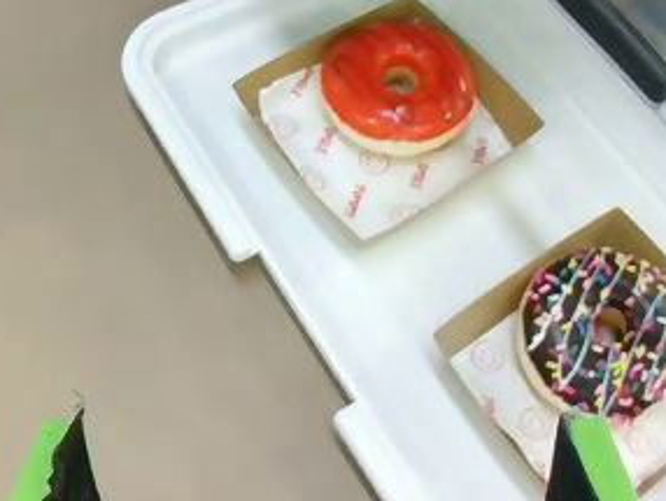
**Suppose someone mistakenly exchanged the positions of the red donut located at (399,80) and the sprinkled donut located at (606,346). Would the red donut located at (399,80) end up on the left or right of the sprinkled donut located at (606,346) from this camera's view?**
Right.

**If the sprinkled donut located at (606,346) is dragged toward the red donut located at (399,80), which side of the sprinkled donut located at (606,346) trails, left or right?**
Right.

